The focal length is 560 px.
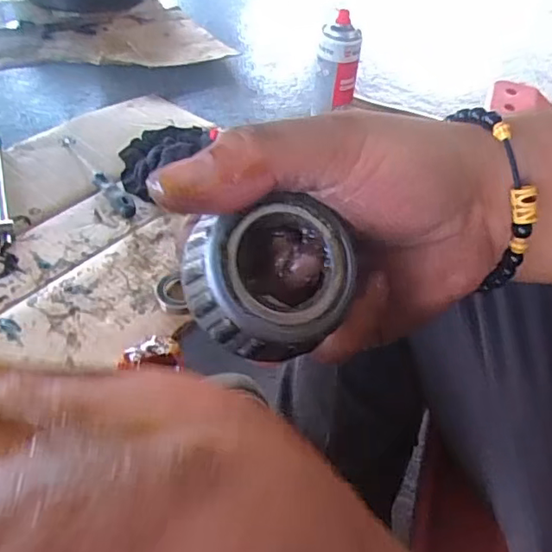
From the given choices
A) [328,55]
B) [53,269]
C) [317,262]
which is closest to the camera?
[317,262]

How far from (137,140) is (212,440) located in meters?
0.86

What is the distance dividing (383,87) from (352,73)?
29.5 cm

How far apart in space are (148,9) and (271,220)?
52.76 inches

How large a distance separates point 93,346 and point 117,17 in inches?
37.69

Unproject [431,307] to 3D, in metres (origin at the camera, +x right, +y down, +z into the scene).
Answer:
(0.057, 0.012, 0.206)

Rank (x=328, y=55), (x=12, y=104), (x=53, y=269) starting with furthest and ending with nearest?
1. (x=12, y=104)
2. (x=328, y=55)
3. (x=53, y=269)

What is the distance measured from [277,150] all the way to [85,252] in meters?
0.63

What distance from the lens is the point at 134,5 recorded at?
51.36 inches

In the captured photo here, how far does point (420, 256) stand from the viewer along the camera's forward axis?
201mm

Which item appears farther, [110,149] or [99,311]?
[110,149]

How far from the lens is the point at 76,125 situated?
91.3cm

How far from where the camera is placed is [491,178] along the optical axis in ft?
0.67

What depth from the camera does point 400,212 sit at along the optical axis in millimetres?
181

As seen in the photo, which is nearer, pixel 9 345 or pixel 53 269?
pixel 9 345

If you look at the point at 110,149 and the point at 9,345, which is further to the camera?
the point at 110,149

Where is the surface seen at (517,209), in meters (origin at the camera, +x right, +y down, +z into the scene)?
(0.090, -0.025, 0.207)

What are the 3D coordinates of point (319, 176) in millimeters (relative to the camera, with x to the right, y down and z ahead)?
(13, -30, 168)

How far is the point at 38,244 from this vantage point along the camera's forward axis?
74.6cm

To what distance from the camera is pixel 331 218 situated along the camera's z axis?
0.18 m

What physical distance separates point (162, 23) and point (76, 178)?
2.047ft

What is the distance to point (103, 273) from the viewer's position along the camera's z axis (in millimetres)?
712

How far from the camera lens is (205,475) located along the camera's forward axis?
0.09m
